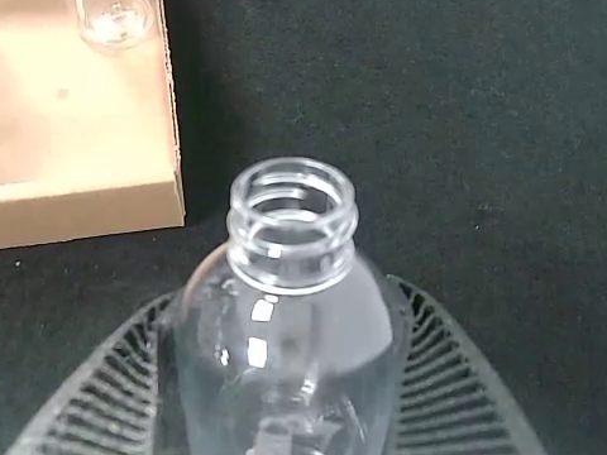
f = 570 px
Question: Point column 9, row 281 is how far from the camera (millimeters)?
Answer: 241 millimeters

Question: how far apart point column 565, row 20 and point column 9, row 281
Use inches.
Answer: 12.1 inches

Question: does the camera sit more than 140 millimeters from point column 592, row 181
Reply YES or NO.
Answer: YES

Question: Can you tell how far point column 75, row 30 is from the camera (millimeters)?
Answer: 287 millimeters

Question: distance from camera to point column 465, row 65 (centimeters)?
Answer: 30.0 centimeters

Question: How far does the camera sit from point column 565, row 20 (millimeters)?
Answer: 315 millimeters

